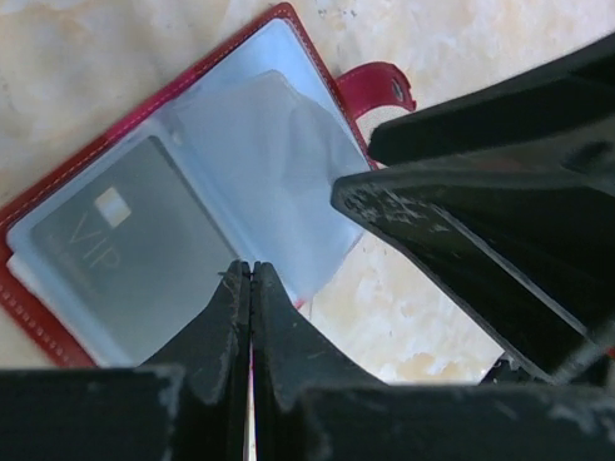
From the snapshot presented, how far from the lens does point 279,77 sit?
0.21 m

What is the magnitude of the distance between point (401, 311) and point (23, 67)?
0.20 metres

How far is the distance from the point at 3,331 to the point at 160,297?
49mm

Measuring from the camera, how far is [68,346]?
16.5 cm

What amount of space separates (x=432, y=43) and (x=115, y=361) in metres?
0.23

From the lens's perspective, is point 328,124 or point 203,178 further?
point 328,124

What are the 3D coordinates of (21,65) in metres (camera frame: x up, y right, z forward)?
(0.051, -0.088, 0.156)

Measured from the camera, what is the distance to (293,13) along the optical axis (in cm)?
22.2

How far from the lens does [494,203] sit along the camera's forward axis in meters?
0.14

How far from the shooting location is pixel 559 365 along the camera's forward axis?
0.476 ft

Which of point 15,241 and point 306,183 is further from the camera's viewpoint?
point 306,183

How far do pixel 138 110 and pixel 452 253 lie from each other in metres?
0.11

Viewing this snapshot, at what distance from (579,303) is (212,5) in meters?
0.16

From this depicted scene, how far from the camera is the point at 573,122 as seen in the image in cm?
14.7

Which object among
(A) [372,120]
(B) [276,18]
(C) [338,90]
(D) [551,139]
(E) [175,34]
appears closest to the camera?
(D) [551,139]

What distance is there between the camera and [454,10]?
12.07 inches

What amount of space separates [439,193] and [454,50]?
191mm

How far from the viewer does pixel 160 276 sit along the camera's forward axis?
0.18 metres

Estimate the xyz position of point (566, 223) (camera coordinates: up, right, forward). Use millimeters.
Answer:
(2, 60, 132)

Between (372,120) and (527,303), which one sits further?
(372,120)

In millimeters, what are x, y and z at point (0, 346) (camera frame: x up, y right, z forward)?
(-35, -91, 154)

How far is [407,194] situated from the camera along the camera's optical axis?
15.1cm

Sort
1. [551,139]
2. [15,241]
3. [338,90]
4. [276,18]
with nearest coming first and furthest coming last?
[551,139], [15,241], [276,18], [338,90]
